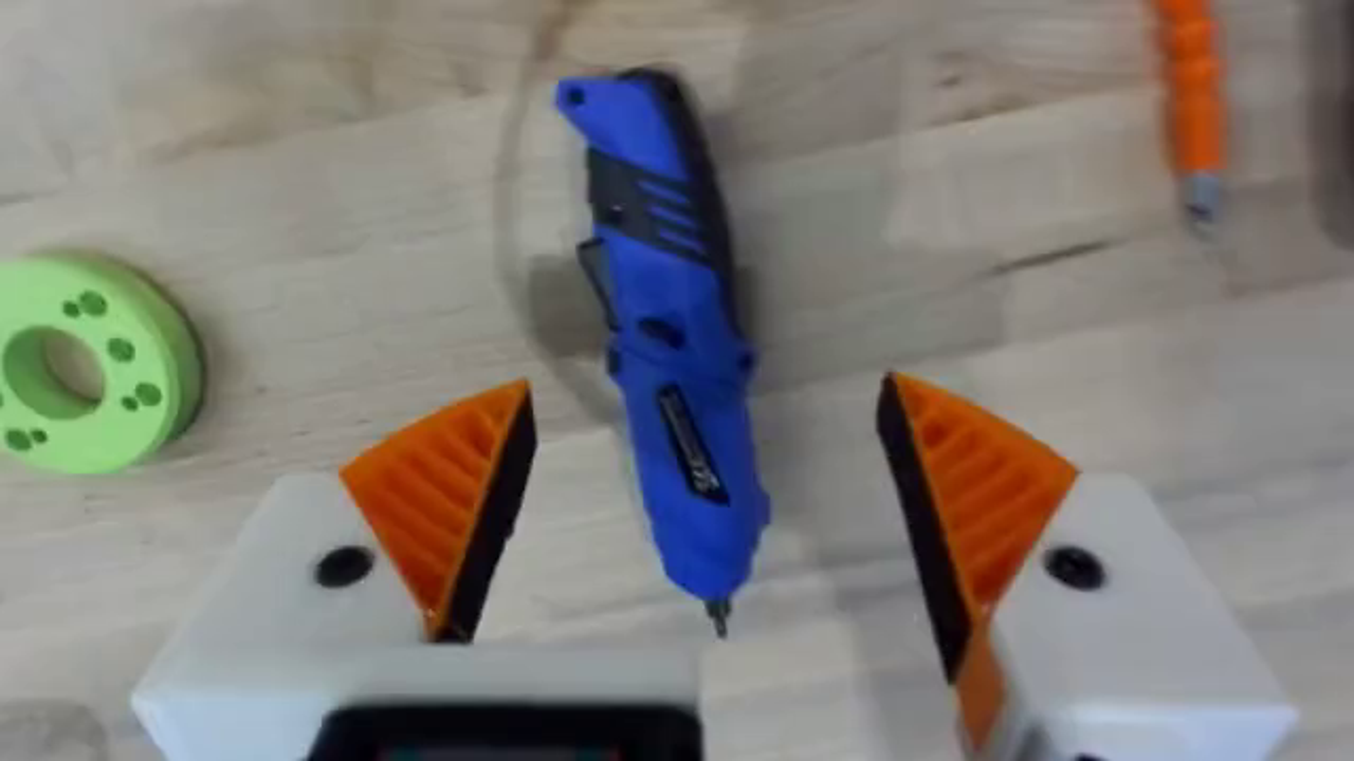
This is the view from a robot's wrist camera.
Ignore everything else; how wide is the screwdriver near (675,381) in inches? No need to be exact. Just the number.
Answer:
2
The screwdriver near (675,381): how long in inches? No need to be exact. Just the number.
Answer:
9
